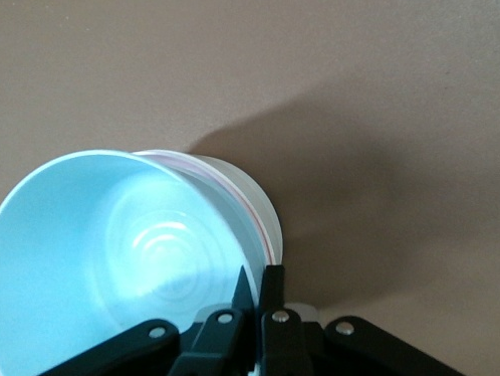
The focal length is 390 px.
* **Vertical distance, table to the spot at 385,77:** 0.0 inches.
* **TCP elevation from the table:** 2.1 inches.
